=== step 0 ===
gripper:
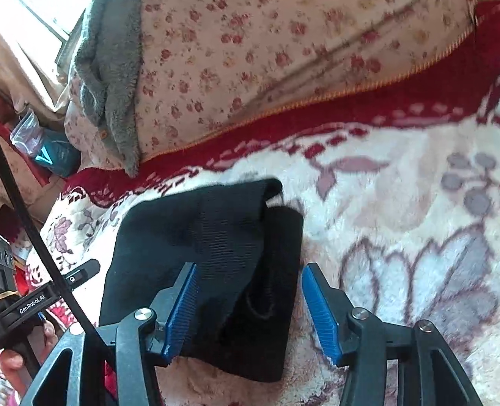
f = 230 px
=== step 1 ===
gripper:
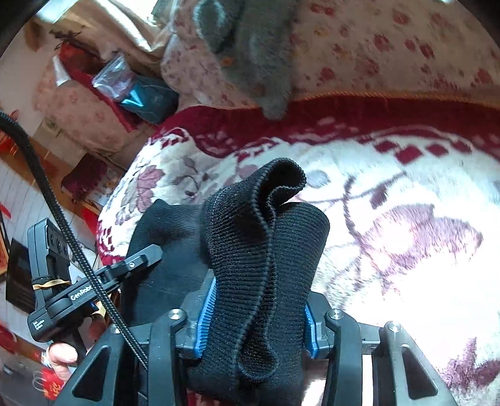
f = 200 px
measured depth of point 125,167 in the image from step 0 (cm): 58.6
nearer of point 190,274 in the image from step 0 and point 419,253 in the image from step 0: point 190,274 in the image from step 0
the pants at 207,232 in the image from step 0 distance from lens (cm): 15.7
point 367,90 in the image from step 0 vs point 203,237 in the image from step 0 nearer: point 203,237 in the image from step 0
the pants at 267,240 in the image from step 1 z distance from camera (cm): 7.7
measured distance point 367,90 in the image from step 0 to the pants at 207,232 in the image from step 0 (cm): 31.1
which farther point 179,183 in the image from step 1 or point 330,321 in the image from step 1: point 179,183 in the image from step 1
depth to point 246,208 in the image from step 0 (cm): 14.7
